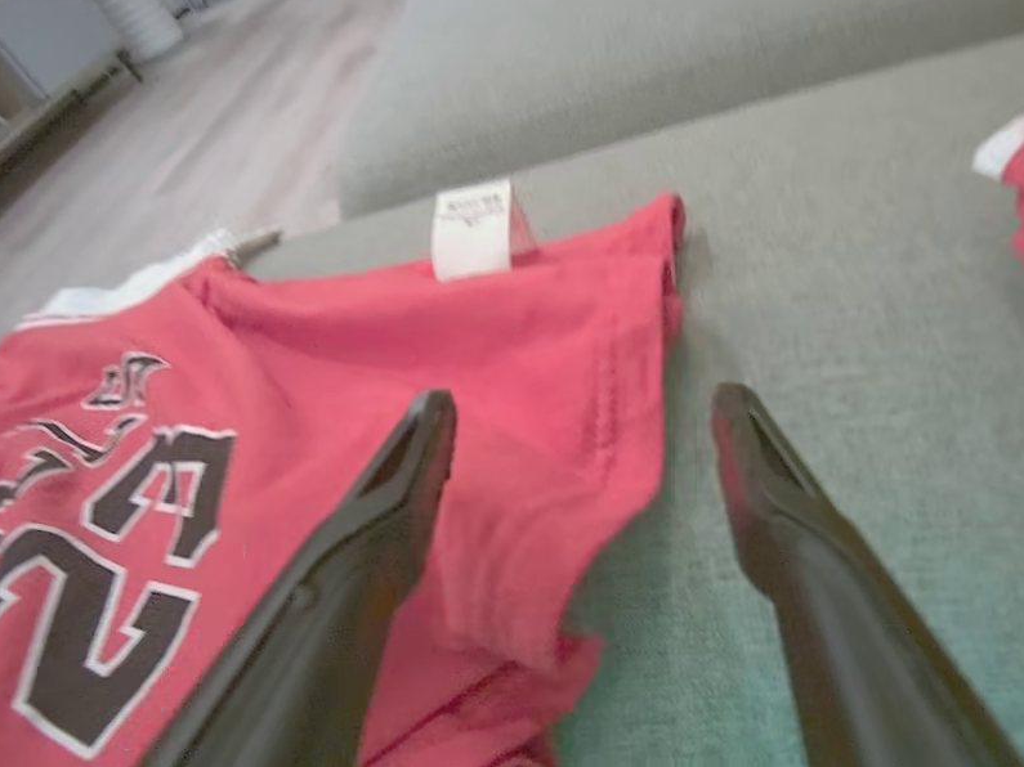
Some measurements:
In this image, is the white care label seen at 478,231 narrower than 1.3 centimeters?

Nope.

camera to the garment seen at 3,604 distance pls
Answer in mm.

The camera is 172 millimeters from the garment seen at 3,604.

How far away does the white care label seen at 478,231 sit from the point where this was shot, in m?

The white care label seen at 478,231 sits about 0.196 meters away.

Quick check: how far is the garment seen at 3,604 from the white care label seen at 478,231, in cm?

Around 17.1 centimeters, point to point.

